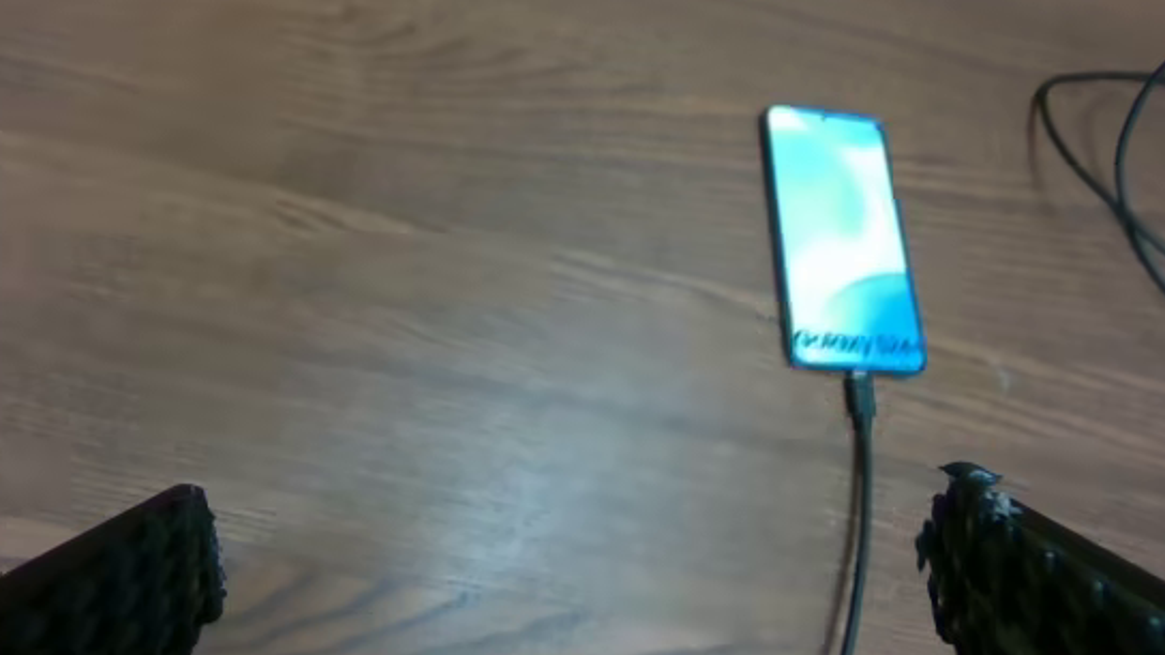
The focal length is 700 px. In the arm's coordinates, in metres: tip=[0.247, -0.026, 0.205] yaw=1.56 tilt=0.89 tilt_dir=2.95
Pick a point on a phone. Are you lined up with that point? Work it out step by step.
Phone: at (853, 320)
Going straight down, the gripper lands at: (438, 563)
Offset right in the picture ≈ 0.203 m
Offset up in the picture ≈ 0.118 m
Picture right, in the arm's axes = (cos(yaw), sin(yaw)) = (cos(1.56), sin(1.56)) = (0.011, 1.000)
Picture up, in the arm's axes = (-sin(yaw), cos(yaw)) = (-1.000, 0.011)
Move = offset right × picture right + offset up × picture up = 0.203 × (0.011, 1.000) + 0.118 × (-1.000, 0.011) = (-0.116, 0.204) m
Target = tip + move = (0.247, -0.026) + (-0.116, 0.204) = (0.131, 0.178) m
Length of the move = √((-0.116)² + 0.204²) = 0.235 m
Lined up (within 0.02 m)? 0.235 ≥ 0.02, so no
